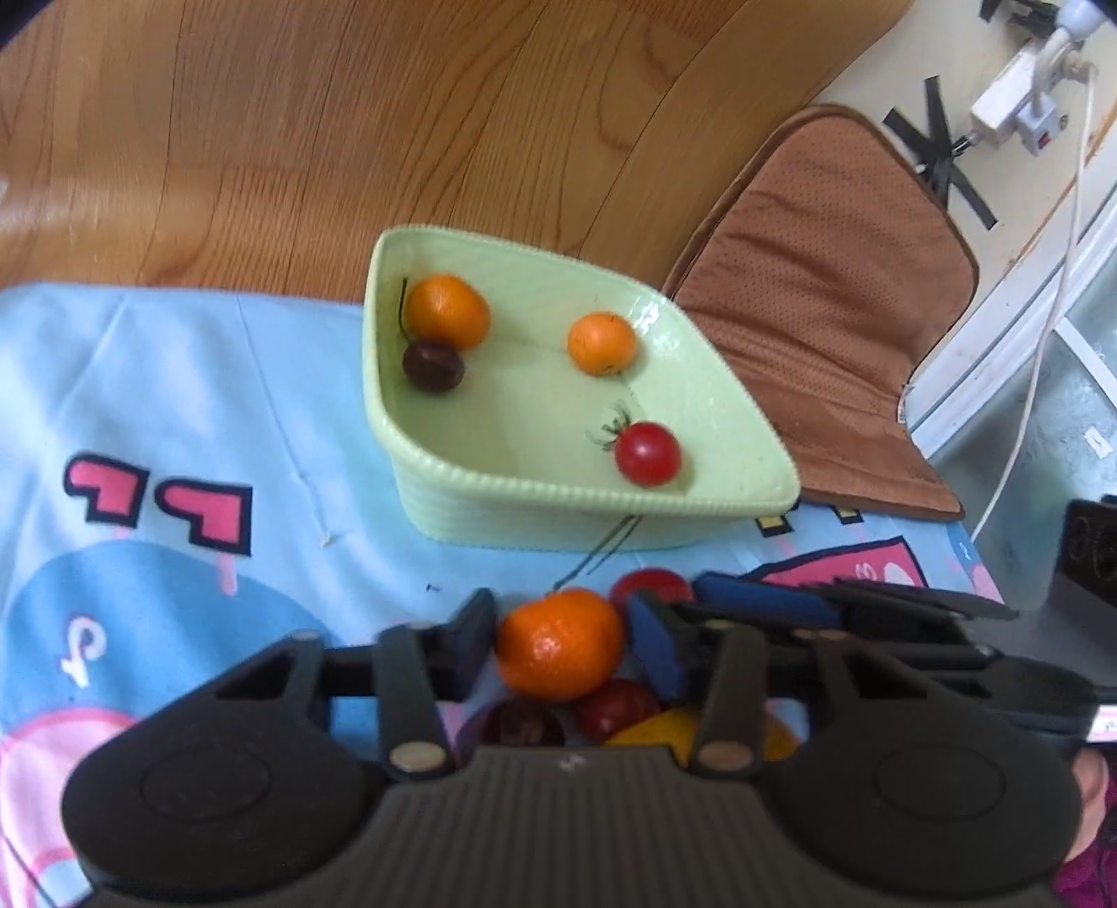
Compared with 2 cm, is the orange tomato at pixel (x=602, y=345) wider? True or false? true
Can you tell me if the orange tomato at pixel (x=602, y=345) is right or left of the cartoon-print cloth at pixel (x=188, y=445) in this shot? right
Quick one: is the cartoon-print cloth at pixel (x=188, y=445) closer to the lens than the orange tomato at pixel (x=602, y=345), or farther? closer
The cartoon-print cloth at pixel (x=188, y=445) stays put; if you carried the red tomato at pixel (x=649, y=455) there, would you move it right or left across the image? left
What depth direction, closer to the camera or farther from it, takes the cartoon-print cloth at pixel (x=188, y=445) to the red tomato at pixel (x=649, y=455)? farther
